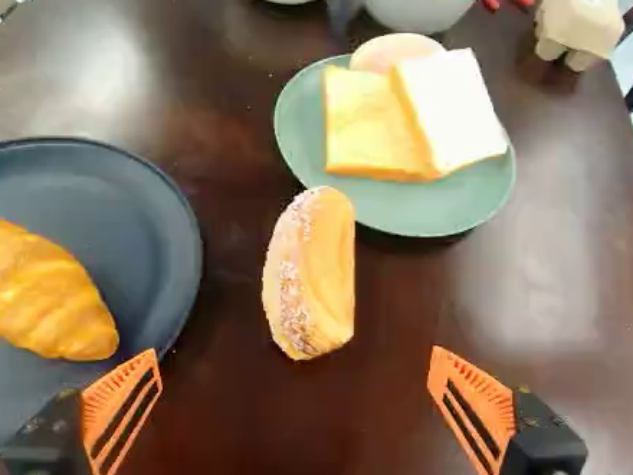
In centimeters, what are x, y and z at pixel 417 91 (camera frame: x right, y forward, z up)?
(9.1, 34.4, 13.0)

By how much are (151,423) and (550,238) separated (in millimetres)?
400

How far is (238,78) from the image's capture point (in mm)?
418

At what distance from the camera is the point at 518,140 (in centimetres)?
44.2

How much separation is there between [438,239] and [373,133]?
0.396 ft

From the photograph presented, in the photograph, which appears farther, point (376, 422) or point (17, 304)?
point (376, 422)

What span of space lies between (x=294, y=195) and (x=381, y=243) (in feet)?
0.314

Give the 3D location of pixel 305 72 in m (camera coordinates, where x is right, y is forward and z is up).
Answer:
(-0.013, 0.417, 0.180)

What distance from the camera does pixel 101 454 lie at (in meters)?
0.110

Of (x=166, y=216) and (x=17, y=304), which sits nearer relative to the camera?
(x=17, y=304)

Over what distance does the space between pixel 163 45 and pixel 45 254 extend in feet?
1.025

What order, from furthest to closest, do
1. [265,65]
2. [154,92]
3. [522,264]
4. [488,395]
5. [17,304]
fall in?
[265,65]
[154,92]
[522,264]
[17,304]
[488,395]

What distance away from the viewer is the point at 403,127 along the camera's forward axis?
35.8 centimetres

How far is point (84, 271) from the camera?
0.764 feet

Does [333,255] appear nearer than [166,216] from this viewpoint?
Yes

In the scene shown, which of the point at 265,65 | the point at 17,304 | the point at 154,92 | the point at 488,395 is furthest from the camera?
the point at 265,65

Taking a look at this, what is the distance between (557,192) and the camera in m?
0.405

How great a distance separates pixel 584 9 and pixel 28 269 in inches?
26.40

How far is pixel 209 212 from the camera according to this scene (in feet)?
1.028

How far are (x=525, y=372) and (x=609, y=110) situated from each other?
41.9 cm

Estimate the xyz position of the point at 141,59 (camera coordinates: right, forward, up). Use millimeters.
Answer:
(-198, 409, 198)

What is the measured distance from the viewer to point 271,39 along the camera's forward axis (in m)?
0.467

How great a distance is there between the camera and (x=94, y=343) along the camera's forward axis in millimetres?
207
